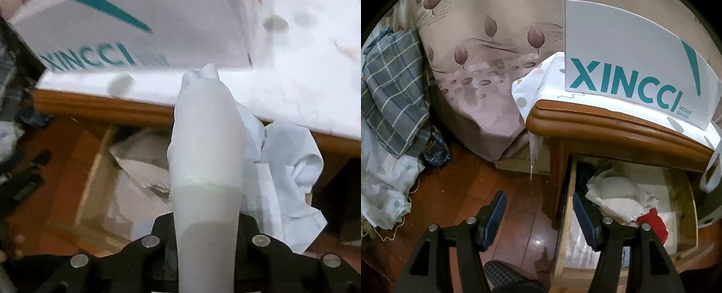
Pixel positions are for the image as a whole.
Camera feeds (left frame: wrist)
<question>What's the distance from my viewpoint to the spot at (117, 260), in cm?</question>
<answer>~7.4 cm</answer>
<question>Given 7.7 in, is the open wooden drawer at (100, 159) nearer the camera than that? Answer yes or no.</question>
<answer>No</answer>
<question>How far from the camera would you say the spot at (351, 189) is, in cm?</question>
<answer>~41.3 cm</answer>
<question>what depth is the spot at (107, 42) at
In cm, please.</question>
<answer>~22.1 cm</answer>
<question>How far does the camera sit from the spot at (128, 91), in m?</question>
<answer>~0.240 m</answer>
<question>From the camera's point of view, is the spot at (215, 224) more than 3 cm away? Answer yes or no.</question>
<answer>Yes</answer>
